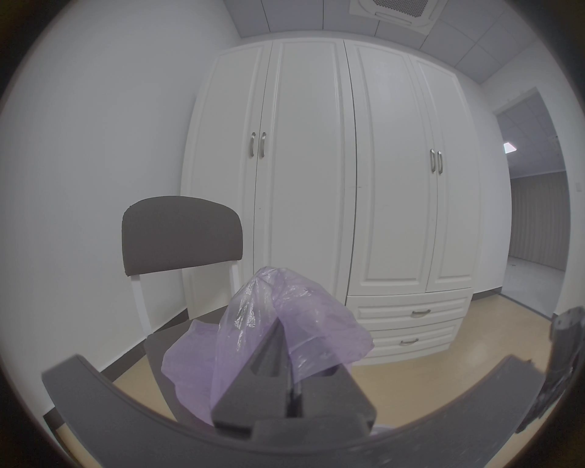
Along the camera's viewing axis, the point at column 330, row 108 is 0.546 metres out.
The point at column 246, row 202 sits 0.623 metres from the camera.
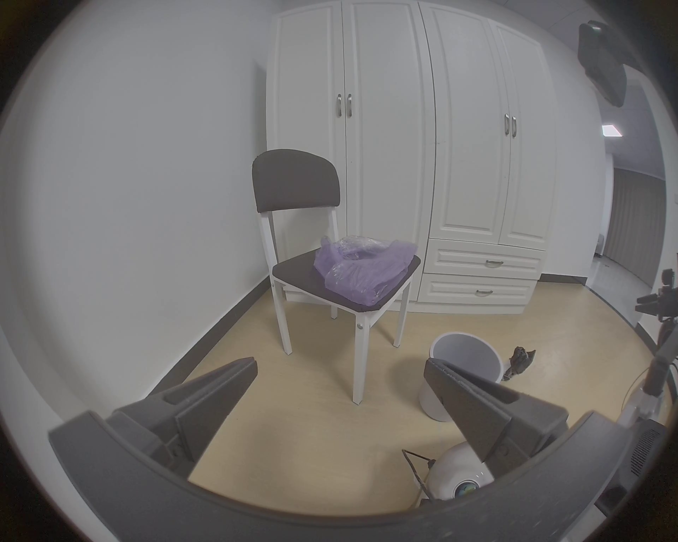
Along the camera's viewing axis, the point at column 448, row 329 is 0.865 metres out.
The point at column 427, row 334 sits 0.850 metres from the camera.
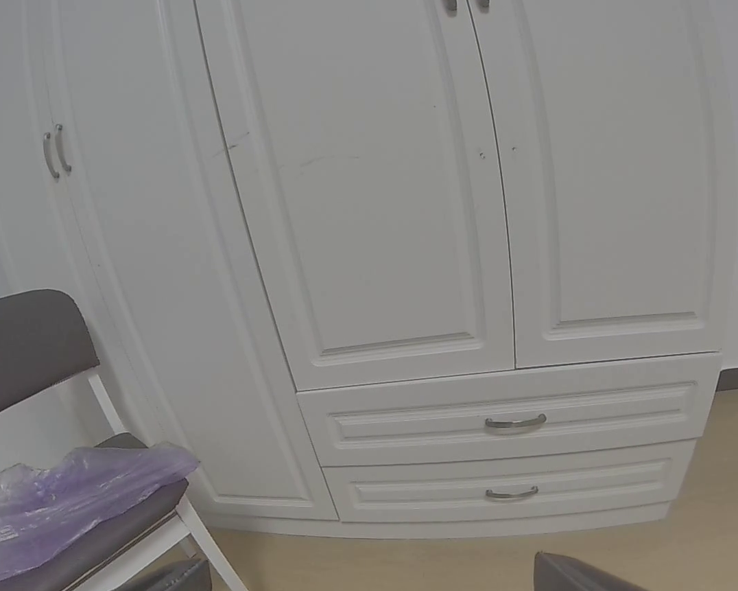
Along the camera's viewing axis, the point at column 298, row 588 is 0.625 metres out.
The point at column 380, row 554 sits 0.693 metres from the camera.
